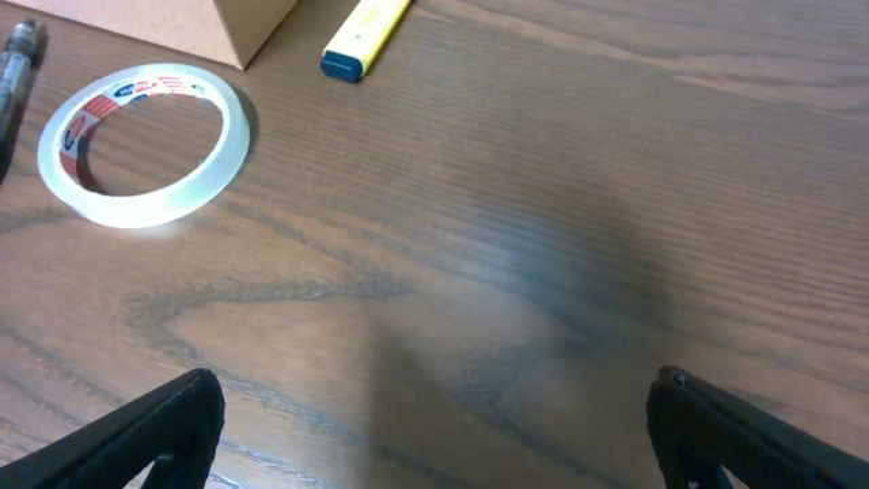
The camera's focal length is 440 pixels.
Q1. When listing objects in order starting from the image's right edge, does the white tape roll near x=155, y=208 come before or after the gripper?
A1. After

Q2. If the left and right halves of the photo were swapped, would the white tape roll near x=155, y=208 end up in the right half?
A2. Yes

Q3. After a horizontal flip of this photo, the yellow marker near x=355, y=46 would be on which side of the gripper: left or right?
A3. Right

